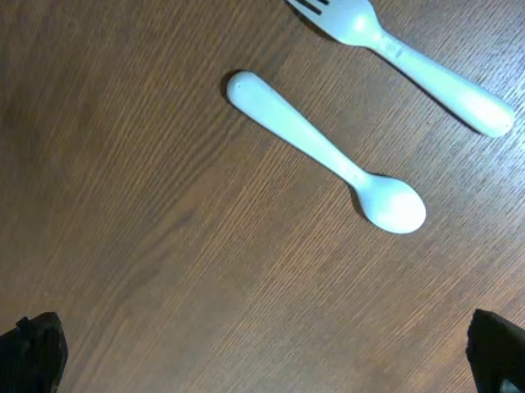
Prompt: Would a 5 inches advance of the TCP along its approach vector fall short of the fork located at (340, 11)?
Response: Yes

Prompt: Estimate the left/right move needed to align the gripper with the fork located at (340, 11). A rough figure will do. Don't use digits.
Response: Right by two inches

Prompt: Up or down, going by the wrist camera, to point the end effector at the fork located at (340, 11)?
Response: Up

